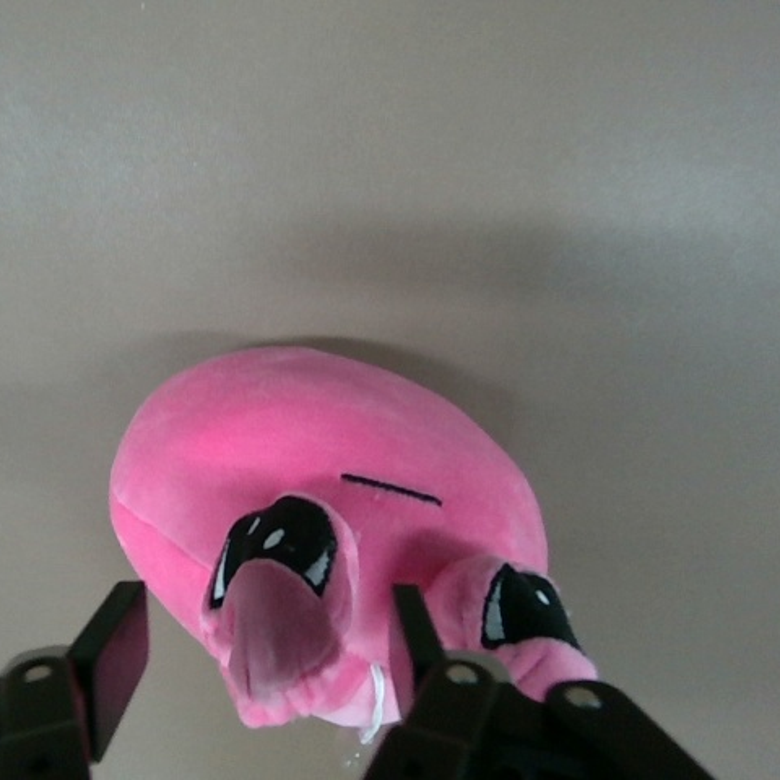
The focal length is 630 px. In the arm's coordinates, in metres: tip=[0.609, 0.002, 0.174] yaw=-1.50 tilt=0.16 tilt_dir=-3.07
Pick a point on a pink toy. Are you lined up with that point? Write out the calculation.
Pink toy: pixel (291, 480)
Spot straight below the gripper: (266, 635)
Gap right in the picture ≈ 0.007 m
Gap up in the picture ≈ 0.026 m
Picture right, in the arm's axes = (cos(yaw), sin(yaw)) = (cos(-1.50), sin(-1.50)) = (0.071, -0.997)
Picture up, in the arm's axes = (-sin(yaw), cos(yaw)) = (0.997, 0.071)
Move = gap right * picture right + gap up * picture up = 0.007 * (0.071, -0.997) + 0.026 * (0.997, 0.071) = (0.026, -0.005) m
New position = tip + move = (0.609, 0.002) + (0.026, -0.005) = (0.635, -0.003) m
Distance to move = sqrt(0.026^2 + (-0.005)^2) = 0.026 m
Lined up (within 0.02 m)? 0.026 >= 0.02, so no
